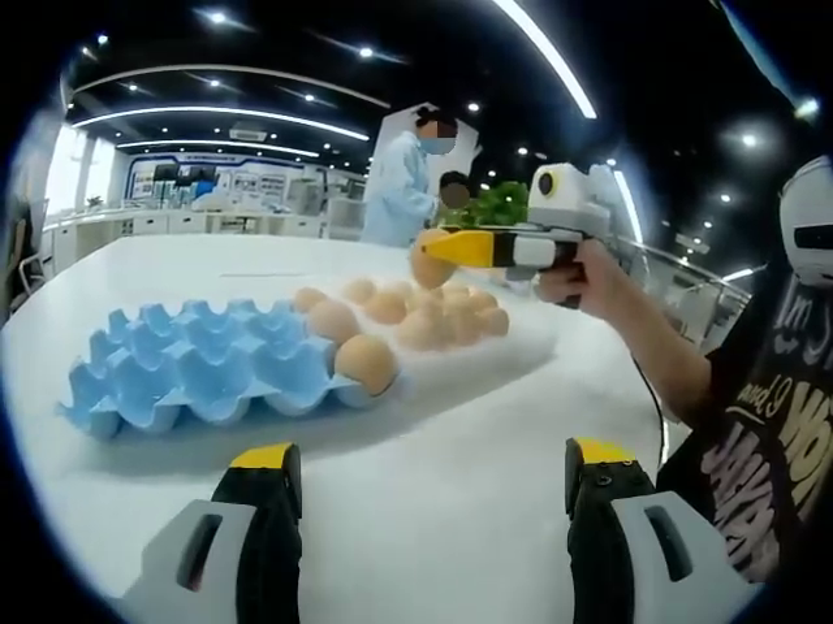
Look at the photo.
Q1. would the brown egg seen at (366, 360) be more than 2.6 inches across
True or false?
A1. false

